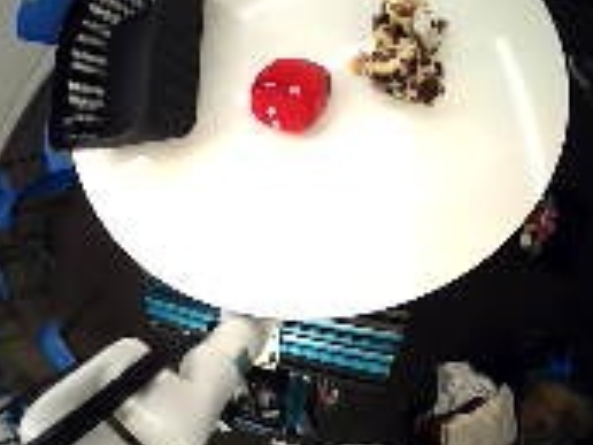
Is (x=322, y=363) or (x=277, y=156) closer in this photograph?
(x=277, y=156)

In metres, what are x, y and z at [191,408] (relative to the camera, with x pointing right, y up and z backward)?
(-0.118, -0.220, -0.238)

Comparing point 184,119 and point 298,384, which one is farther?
point 298,384

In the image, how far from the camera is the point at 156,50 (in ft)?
0.984

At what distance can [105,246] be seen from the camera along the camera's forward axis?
5.358 ft

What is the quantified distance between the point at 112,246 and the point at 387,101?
1.977m

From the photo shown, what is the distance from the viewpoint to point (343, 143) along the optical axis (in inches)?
15.03

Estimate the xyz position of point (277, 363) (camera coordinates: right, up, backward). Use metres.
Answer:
(-0.032, -0.303, -0.505)

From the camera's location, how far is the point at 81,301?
1.773m

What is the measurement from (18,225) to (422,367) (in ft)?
12.706

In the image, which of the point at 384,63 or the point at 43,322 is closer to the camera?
the point at 384,63

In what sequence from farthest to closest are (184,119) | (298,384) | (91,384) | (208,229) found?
1. (298,384)
2. (208,229)
3. (184,119)
4. (91,384)

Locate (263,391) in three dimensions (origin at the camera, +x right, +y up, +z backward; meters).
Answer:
(-0.092, -0.569, -0.755)

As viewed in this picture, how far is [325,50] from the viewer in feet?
1.221

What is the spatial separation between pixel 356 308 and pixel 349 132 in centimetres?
26.5

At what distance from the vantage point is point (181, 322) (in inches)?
22.47

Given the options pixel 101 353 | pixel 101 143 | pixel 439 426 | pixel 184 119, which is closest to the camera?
pixel 101 353

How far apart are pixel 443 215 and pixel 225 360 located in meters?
0.377

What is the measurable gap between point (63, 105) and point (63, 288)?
8.069 feet

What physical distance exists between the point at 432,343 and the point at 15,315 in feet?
16.687

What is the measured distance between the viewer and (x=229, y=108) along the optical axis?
419 millimetres

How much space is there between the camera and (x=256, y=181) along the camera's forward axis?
1.375 feet

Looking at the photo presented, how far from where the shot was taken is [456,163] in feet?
1.133
